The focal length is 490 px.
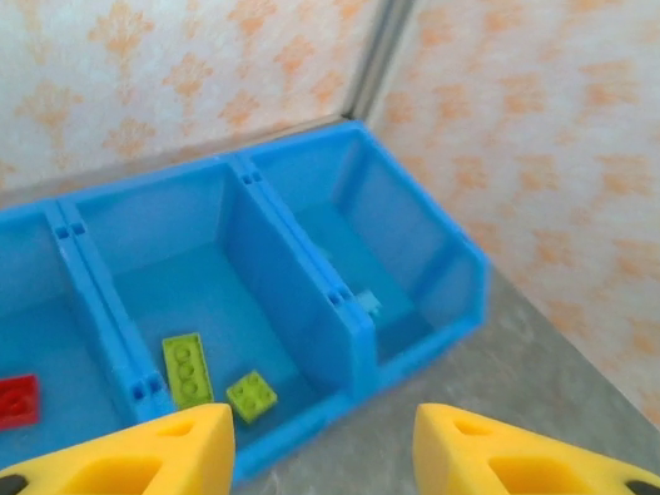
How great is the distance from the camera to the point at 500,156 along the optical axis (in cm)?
61.7

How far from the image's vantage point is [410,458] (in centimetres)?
43.4

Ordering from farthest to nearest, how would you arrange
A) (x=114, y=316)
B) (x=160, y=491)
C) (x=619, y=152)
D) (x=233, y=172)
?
(x=619, y=152), (x=233, y=172), (x=114, y=316), (x=160, y=491)

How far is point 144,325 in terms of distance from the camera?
0.437 meters

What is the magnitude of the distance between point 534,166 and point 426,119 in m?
0.166

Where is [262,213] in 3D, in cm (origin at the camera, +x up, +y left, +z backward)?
(2.9, 5.8, -41.8)

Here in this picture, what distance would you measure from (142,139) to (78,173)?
0.077 m

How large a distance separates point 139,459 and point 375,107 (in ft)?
2.351

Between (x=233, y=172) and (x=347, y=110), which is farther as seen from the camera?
(x=347, y=110)

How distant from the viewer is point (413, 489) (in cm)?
41.8

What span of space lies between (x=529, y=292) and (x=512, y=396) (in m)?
0.196

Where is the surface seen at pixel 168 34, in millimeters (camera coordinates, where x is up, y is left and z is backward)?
(209, 159, -475)

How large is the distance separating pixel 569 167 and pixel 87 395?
1.754 feet

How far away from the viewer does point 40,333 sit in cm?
40.9

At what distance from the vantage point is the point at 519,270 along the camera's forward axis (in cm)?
65.6

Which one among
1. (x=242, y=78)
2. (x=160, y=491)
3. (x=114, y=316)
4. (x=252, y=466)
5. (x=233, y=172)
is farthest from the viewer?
(x=242, y=78)

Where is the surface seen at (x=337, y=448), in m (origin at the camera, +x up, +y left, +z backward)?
(-0.172, -0.006, -0.422)

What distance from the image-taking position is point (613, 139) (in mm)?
511

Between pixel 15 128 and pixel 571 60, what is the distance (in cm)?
55.0

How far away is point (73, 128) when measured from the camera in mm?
479

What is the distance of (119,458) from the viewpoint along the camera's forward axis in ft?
0.231

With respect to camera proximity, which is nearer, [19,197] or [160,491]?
[160,491]

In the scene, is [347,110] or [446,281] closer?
[446,281]
